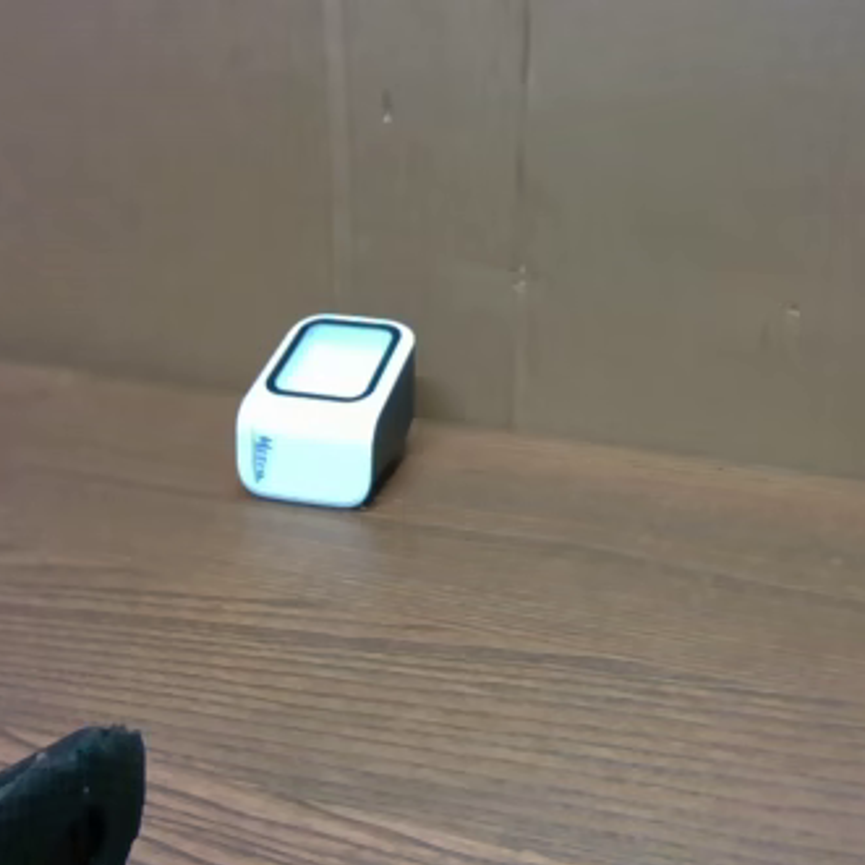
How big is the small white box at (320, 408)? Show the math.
Actual size ≈ 10.8 cm
Edge pixels: (245, 399), (411, 420)
Apparent size = √((411 - 245)² + (420 - 399)²) = 167 px
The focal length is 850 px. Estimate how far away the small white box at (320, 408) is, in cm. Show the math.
Distance from the camera = focal length · actual size / apparent size = 850 · 10.8 / 167 = 55.0 cm
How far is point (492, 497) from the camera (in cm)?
55.8
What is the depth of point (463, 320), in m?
0.643
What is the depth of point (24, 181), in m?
0.699
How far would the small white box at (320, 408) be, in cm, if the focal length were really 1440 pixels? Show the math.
Distance from the camera = focal length · actual size / apparent size = 1440 · 10.8 / 167 = 93.1 cm
